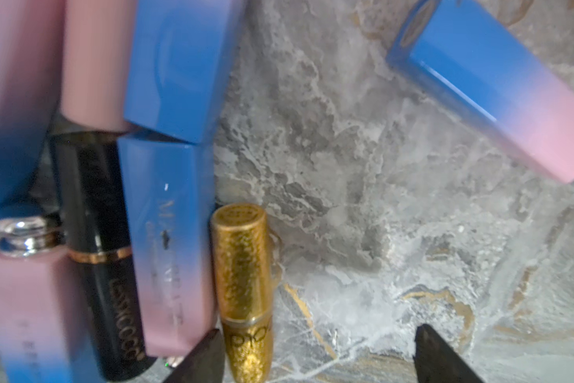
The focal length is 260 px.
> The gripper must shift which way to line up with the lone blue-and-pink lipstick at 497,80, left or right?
right
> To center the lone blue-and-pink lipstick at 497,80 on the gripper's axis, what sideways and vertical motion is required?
right by 1.9 inches, up by 3.1 inches
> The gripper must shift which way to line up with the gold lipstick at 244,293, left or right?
left
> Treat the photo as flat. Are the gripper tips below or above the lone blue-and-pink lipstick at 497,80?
below
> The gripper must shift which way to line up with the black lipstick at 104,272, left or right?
left
